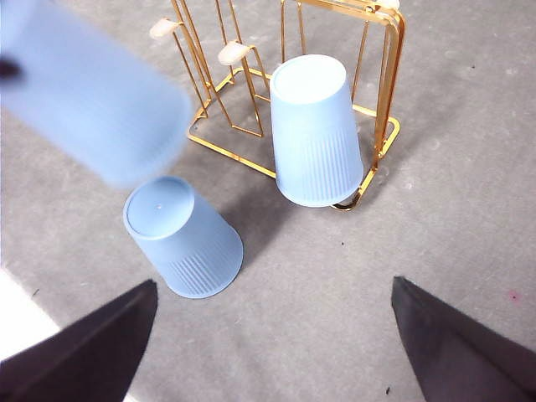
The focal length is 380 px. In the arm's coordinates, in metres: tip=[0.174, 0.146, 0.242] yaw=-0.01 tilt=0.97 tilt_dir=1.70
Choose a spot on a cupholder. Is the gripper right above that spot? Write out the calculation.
Cupholder: at (234, 157)
Where the gripper would land: (329, 387)
Offset right in the picture ≈ -0.088 m
Offset up in the picture ≈ 0.236 m
Picture right, in the arm's axes = (cos(yaw), sin(yaw)) = (cos(-0.01), sin(-0.01)) = (1.000, -0.010)
Picture up, in the arm's axes = (-sin(yaw), cos(yaw)) = (0.010, 1.000)
Move = offset right × picture right + offset up × picture up = -0.088 × (1.000, -0.010) + 0.236 × (0.010, 1.000) = (-0.086, 0.237) m
New position = tip + move = (0.174, 0.146) + (-0.086, 0.237) = (0.088, 0.383) m
Distance to move = √((-0.086)² + 0.237²) = 0.252 m
Lined up (within 0.02 m)? 0.252 ≥ 0.02, so no
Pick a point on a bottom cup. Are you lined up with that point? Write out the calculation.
Bottom cup: at (183, 237)
Where the gripper would land: (329, 387)
Offset right in the picture ≈ -0.094 m
Offset up in the picture ≈ 0.090 m
Picture right, in the arm's axes = (cos(yaw), sin(yaw)) = (cos(-0.01), sin(-0.01)) = (1.000, -0.010)
Picture up, in the arm's axes = (-sin(yaw), cos(yaw)) = (0.010, 1.000)
Move = offset right × picture right + offset up × picture up = -0.094 × (1.000, -0.010) + 0.090 × (0.010, 1.000) = (-0.093, 0.091) m
New position = tip + move = (0.174, 0.146) + (-0.093, 0.091) = (0.081, 0.237) m
Distance to move = √((-0.093)² + 0.091²) = 0.130 m
Lined up (within 0.02 m)? 0.130 ≥ 0.02, so no
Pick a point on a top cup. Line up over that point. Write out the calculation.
Top cup: at (316, 129)
Where the gripper would land: (329, 387)
Offset right in the picture ≈ 0.012 m (measured parallel to the ground, though from here the point appears left of the landing spot)
Offset up in the picture ≈ 0.153 m
Picture right, in the arm's axes = (cos(yaw), sin(yaw)) = (cos(-0.01), sin(-0.01)) = (1.000, -0.010)
Picture up, in the arm's axes = (-sin(yaw), cos(yaw)) = (0.010, 1.000)
Move = offset right × picture right + offset up × picture up = 0.012 × (1.000, -0.010) + 0.153 × (0.010, 1.000) = (0.014, 0.153) m
New position = tip + move = (0.174, 0.146) + (0.014, 0.153) = (0.188, 0.299) m
Distance to move = √(0.014² + 0.153²) = 0.154 m
Lined up already (within 0.02 m)? 0.154 ≥ 0.02, so no
